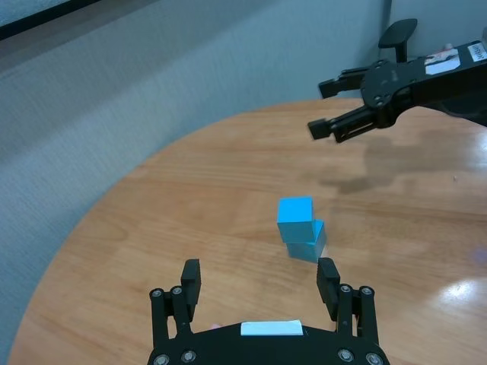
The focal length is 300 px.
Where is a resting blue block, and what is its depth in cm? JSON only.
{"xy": [294, 213], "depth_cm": 26.4}
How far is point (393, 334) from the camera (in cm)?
22.7
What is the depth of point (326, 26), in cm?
87.5
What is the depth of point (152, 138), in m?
0.534
